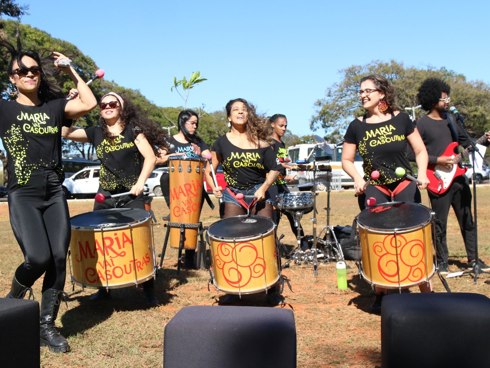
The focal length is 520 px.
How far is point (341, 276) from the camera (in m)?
5.727
